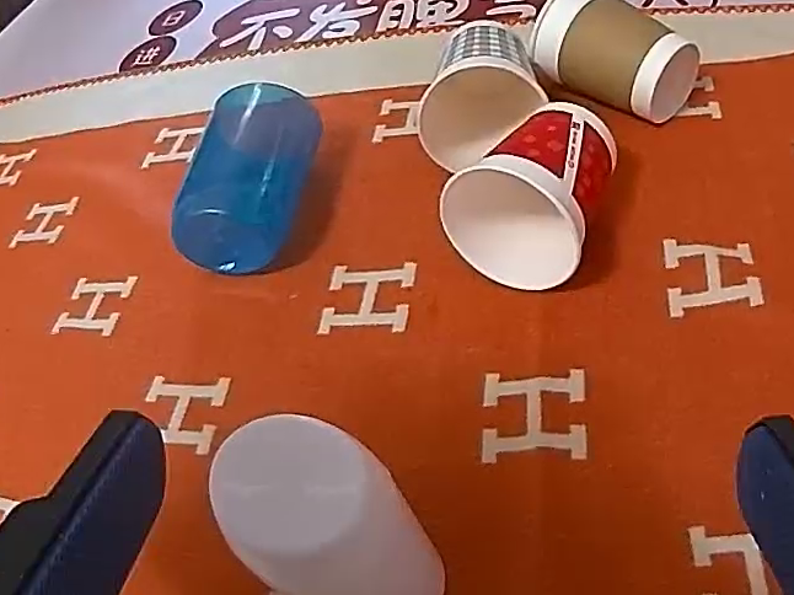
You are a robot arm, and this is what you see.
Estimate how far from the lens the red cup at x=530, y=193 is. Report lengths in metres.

0.351 m.

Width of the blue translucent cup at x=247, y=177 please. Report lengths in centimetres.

6.9 cm.

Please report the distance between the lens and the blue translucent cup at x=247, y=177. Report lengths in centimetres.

40.3 cm.

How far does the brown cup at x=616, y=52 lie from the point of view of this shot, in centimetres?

43.0 cm.

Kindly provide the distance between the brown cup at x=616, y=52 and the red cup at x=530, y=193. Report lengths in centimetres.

13.2 cm.

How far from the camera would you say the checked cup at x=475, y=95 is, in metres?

0.417 m.

